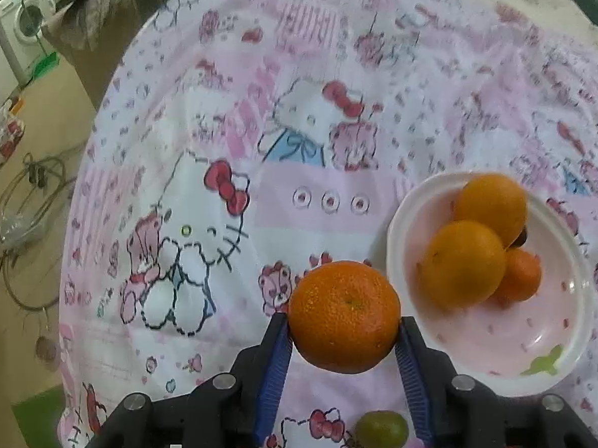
Comparing the green fruit with the white plate, the object at greater depth is the white plate.
Looking at the orange tangerine and the pink Hello Kitty cloth, the one further back is the pink Hello Kitty cloth.
In reality, the orange tangerine is 1.7 inches wide.
